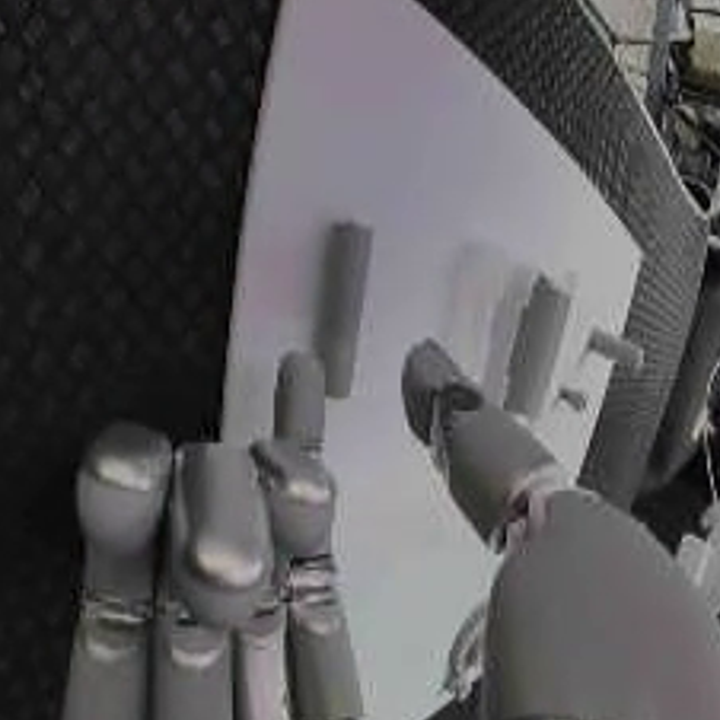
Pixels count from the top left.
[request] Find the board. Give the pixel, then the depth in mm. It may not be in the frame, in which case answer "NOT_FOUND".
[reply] (x=393, y=144), 165 millimeters
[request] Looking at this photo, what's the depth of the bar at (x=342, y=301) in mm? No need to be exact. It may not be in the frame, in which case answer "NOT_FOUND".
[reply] roughly 152 millimeters
